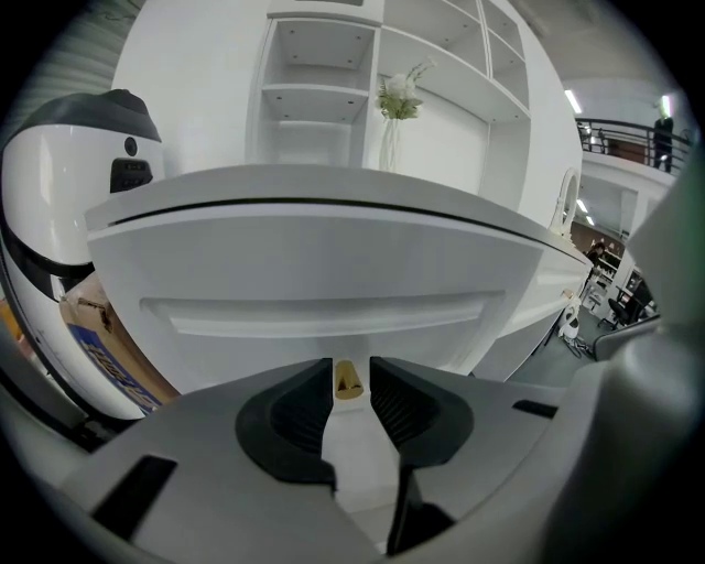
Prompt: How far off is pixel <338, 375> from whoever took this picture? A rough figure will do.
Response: 12 centimeters

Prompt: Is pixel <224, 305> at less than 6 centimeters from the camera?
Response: Nope

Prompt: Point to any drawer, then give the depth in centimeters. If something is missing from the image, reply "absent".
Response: <329, 275>, 8 centimeters

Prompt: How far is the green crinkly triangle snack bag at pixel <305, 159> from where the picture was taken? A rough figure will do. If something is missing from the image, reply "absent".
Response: absent

